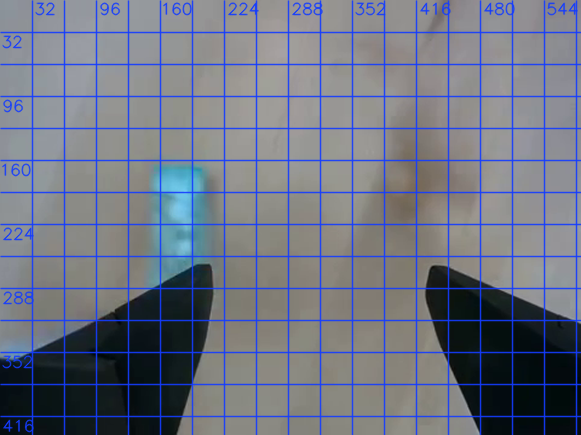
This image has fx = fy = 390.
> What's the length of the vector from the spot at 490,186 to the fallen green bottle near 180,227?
About 14.4 cm, straight-line.
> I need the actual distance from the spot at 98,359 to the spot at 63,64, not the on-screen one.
About 17.6 cm apart.
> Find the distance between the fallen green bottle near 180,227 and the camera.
The camera is 18.0 cm from the fallen green bottle near 180,227.
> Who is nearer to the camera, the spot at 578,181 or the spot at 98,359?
That would be the spot at 98,359.
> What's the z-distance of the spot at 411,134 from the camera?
Roughly 18.1 cm.
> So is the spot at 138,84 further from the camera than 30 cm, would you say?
no
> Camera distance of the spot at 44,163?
About 18.3 cm from the camera.
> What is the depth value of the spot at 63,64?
Roughly 18.4 cm.
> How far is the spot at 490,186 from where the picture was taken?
Around 18.0 cm.
